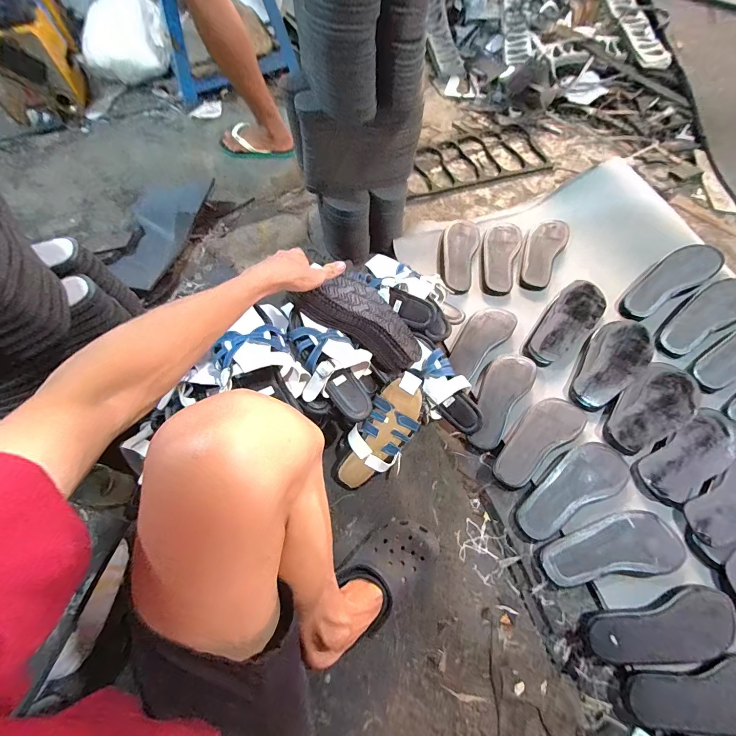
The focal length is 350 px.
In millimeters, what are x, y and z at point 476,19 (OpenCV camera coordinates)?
(419, -1346, 1340)

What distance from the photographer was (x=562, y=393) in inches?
29.03

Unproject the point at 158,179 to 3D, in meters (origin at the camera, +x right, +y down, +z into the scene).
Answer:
(-0.693, -0.623, 1.147)

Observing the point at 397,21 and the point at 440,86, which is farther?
the point at 440,86

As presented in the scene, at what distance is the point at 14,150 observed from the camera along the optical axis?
1116 millimetres

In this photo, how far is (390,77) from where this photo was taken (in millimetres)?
578

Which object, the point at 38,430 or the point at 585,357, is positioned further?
the point at 585,357

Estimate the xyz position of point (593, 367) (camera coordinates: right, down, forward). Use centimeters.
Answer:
(48.3, -0.2, 74.4)

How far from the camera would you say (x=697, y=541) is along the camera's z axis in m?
0.574

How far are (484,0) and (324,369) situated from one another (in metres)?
1.675

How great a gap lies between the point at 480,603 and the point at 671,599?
291 millimetres

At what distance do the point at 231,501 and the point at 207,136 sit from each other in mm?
1385

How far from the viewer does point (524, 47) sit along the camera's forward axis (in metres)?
1.246

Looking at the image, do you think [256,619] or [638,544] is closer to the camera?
[256,619]

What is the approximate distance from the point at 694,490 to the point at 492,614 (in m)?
0.423

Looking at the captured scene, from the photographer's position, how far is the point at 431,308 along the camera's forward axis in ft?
2.314

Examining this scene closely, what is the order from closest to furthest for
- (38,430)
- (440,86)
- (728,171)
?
(38,430) → (728,171) → (440,86)

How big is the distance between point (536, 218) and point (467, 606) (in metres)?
0.944

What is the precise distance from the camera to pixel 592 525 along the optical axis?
582 millimetres

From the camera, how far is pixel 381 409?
63.1cm

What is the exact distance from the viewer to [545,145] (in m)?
1.136

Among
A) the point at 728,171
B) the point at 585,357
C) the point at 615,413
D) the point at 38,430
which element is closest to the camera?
the point at 38,430

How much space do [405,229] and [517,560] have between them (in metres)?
0.798
